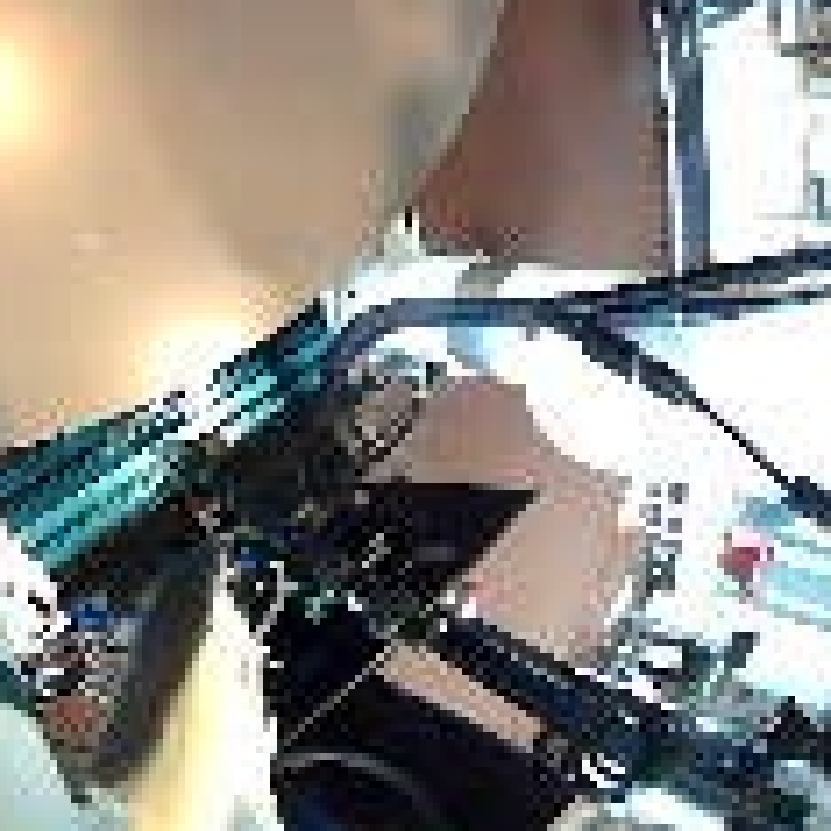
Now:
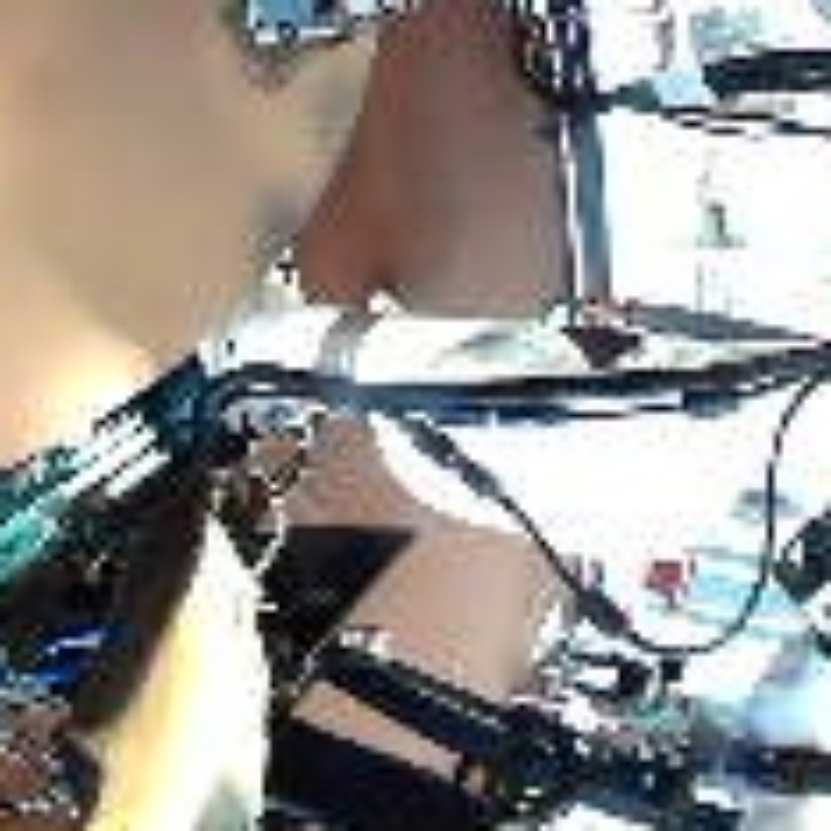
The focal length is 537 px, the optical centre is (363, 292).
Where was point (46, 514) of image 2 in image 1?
[161, 458]
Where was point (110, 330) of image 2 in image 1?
[239, 267]
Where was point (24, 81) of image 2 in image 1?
[154, 12]
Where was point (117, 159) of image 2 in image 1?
[249, 95]
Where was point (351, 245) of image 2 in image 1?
[461, 205]
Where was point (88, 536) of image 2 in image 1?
[202, 481]
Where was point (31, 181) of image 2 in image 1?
[162, 114]
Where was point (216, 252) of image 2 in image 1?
[346, 194]
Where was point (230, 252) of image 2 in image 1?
[362, 192]
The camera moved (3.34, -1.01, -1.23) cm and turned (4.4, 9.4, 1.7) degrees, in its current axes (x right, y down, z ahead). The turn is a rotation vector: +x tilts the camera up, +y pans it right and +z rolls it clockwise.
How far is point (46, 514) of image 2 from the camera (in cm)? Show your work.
Same point in image 1: (161, 458)
Lens distortion: too large to triangulate
Estimated depth ≈ 36.7 cm
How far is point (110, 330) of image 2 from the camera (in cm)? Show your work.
Same point in image 1: (239, 267)
Lens distortion: too large to triangulate
Estimated depth ≈ 33.6 cm
